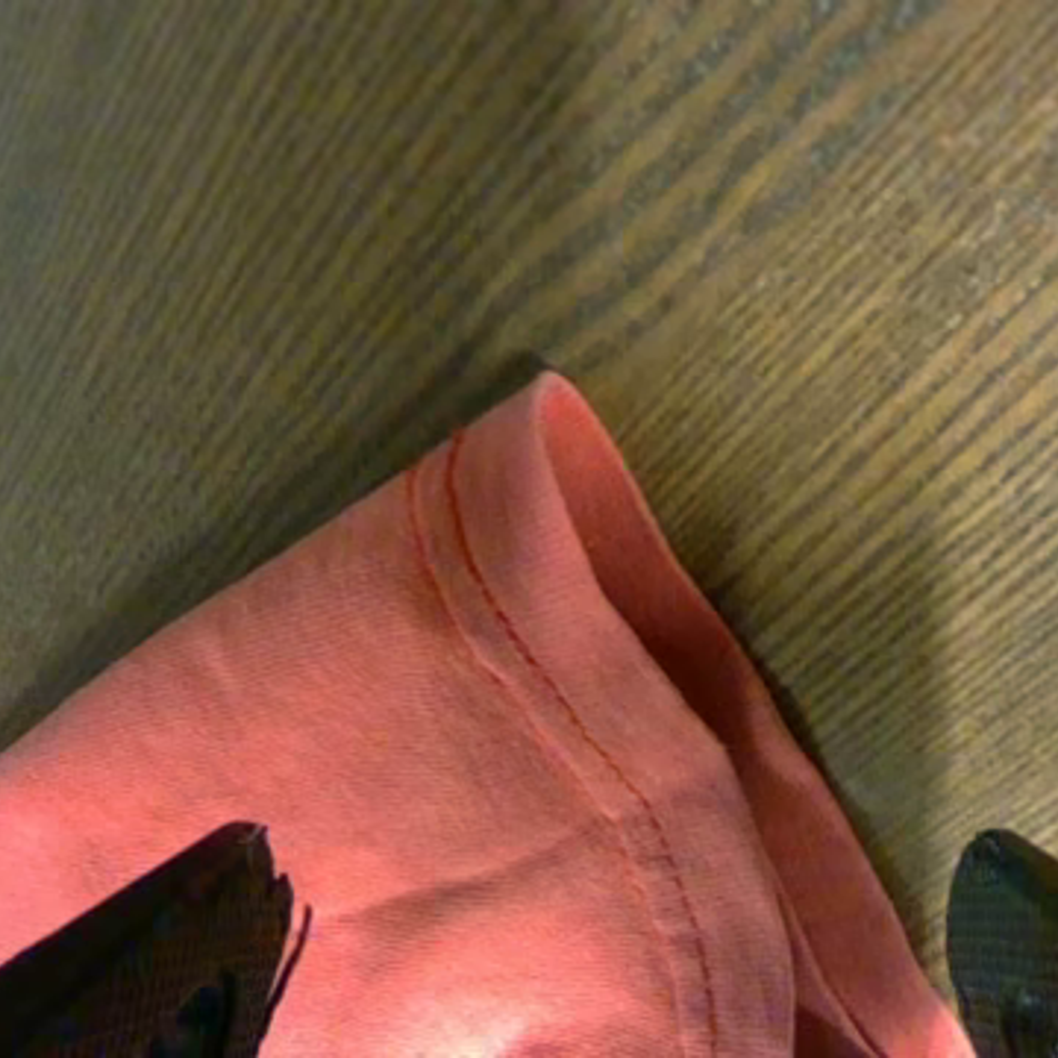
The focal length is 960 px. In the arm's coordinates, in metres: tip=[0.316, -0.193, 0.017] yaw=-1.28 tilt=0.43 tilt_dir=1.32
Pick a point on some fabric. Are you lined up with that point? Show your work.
Fabric: pixel (462, 695)
Going straight down, the gripper lands at: (669, 797)
Error right in the picture ≈ -0.025 m
Error up in the picture ≈ 0.010 m
Picture right, in the arm's axes = (cos(yaw), sin(yaw)) = (cos(-1.28), sin(-1.28)) = (0.287, -0.958)
Picture up, in the arm's axes = (-sin(yaw), cos(yaw)) = (0.958, 0.287)
Move = error right × picture right + error up × picture up = -0.025 × (0.287, -0.958) + 0.010 × (0.958, 0.287) = (0.002, 0.027) m
Goal = tip + move = (0.316, -0.193) + (0.002, 0.027) = (0.318, -0.166) m
Length of the move = √(0.002² + 0.027²) = 0.027 m
Lined up (within 0.02 m)? 0.027 ≥ 0.02, so no
